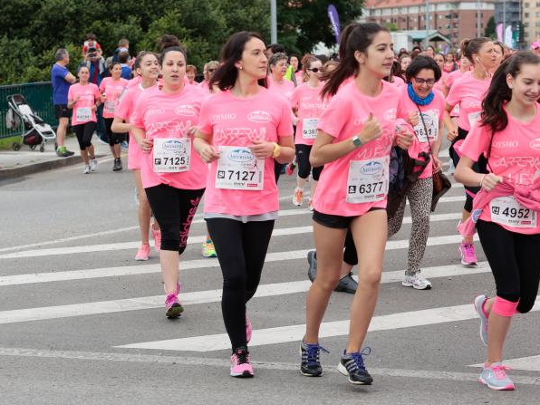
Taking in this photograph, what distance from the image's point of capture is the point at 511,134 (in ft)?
18.3

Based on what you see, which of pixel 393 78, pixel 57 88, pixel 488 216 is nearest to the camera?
pixel 488 216

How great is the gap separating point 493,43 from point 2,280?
15.7ft

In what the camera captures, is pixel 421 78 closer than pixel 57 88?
Yes

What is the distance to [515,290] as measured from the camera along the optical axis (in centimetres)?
550

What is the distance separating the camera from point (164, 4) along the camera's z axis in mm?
32200

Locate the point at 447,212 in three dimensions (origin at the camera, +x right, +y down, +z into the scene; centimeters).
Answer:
(212, 12, 1292)

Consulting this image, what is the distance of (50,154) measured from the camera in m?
20.2

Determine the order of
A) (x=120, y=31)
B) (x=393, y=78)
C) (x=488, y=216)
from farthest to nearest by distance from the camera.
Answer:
(x=120, y=31) > (x=393, y=78) > (x=488, y=216)

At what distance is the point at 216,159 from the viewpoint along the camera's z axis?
597cm

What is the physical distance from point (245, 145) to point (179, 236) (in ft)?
5.72

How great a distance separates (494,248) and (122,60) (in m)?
15.8

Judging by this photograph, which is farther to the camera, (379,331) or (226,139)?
(379,331)

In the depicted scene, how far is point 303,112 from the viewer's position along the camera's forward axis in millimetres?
11479

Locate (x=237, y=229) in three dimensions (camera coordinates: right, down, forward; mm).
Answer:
(-176, 149, 5919)

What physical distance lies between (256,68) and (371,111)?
80cm

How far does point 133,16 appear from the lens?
102 feet

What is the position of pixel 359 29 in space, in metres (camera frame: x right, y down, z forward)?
(0.47, -0.91, 5.67)

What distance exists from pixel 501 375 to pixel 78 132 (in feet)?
43.1

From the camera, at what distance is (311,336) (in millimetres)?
5843

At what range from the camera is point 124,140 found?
21348 millimetres

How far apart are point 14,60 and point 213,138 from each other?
77.8 ft

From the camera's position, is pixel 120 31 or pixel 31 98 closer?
pixel 31 98
